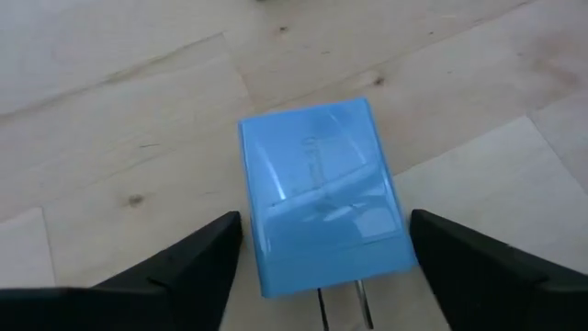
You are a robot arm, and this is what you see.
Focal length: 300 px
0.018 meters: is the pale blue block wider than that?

Yep.

